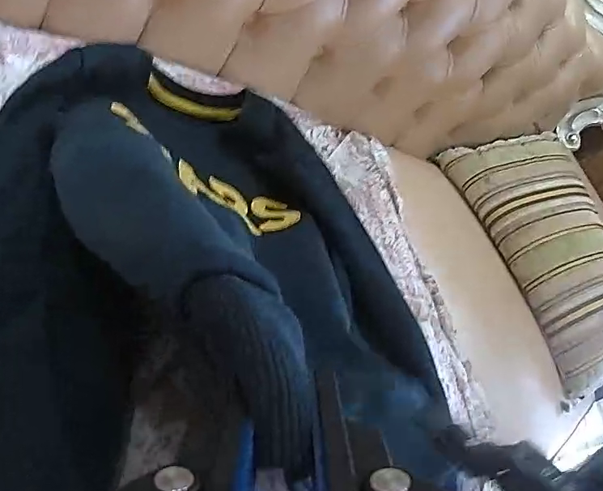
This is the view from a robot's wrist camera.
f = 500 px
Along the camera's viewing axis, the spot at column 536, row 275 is 83.2 centimetres out.
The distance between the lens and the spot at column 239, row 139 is 47.4 centimetres.
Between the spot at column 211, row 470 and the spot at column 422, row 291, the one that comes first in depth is the spot at column 211, row 470.
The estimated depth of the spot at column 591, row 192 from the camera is 101.9 centimetres.
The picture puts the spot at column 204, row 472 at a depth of 8.0 centimetres.
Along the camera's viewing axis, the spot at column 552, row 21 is 90.9 centimetres out.
